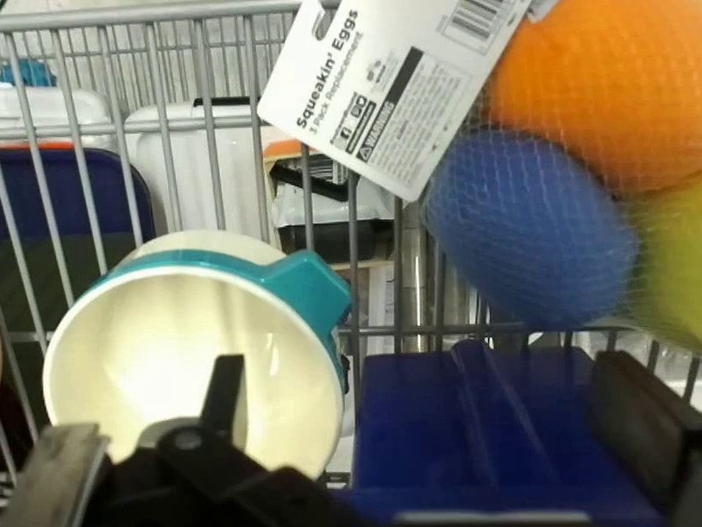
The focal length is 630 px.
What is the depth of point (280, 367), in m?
0.298
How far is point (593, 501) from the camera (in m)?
0.179
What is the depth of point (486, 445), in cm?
21.7
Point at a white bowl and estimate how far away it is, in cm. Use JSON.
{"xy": [166, 349], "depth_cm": 31.3}
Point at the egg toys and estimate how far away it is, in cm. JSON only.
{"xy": [619, 156], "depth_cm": 21.2}
